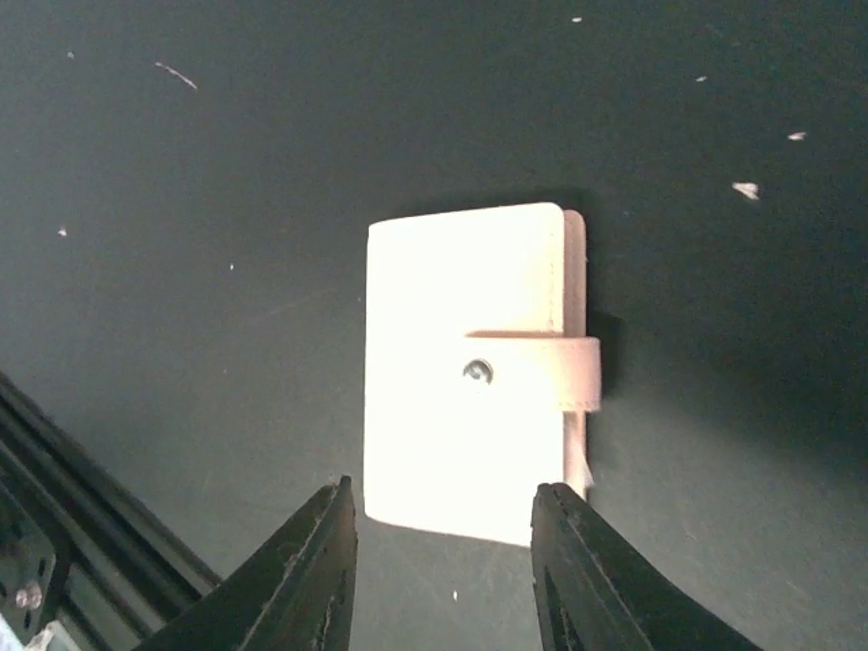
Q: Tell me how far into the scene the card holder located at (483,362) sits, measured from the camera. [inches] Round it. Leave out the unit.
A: 7
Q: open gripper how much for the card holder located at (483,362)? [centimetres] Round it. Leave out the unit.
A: 8
